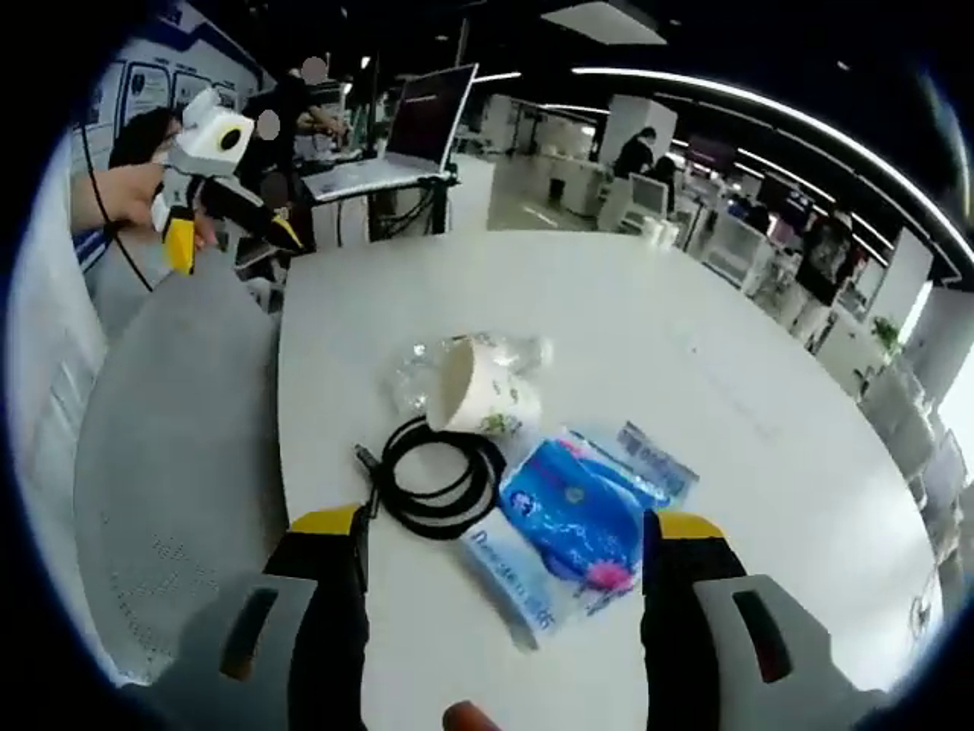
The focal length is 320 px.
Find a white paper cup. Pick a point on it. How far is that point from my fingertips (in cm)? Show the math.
Where the fingertips would meet: at (529, 503), depth ≈ 12.8 cm
White paper cup: at (478, 396), depth ≈ 23.7 cm
Forward = object depth - fingertip depth = 23.7 - 12.8 = 10.9 cm
Right of the fingertips ≈ -2.9 cm
Down from the fingertips ≈ -3.7 cm
Total distance = sqrt(forward^2 + right^2 + down^2) = sqrt(10.9^2 + (-2.9)^2 + (-3.7)^2) = 11.9 cm
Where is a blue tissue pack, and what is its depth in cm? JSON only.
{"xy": [556, 552], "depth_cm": 21.3}
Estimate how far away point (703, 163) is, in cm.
231.8
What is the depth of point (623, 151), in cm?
258.0
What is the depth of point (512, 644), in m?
0.166
